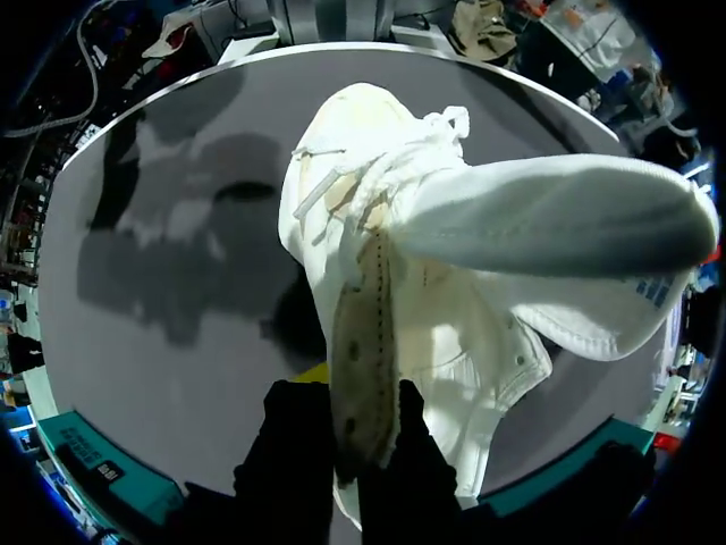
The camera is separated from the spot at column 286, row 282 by 19.5 centimetres.
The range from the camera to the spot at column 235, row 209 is 20.1 centimetres.
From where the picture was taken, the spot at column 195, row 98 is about 22.0 centimetres away.
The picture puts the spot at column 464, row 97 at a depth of 22.3 centimetres.
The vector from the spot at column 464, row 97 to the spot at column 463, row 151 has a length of 10.1 centimetres.
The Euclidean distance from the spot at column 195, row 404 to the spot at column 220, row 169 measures 24.6 centimetres.
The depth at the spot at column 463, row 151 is 21.1 centimetres.
